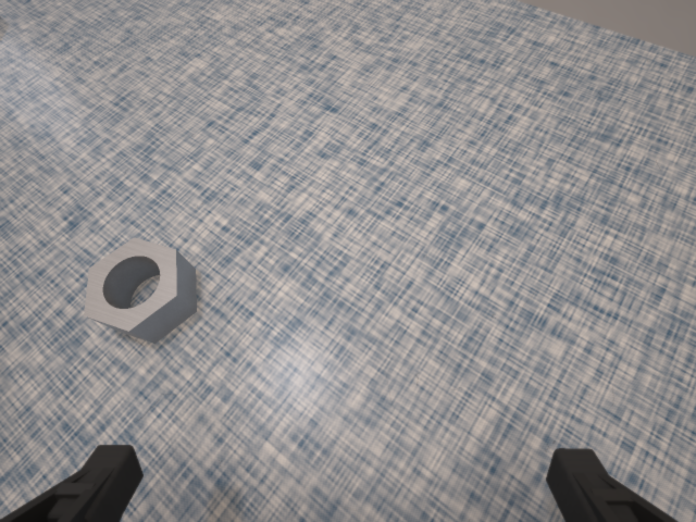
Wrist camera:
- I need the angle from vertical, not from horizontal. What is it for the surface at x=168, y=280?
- ~90 deg
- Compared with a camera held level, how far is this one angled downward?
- ~63 deg
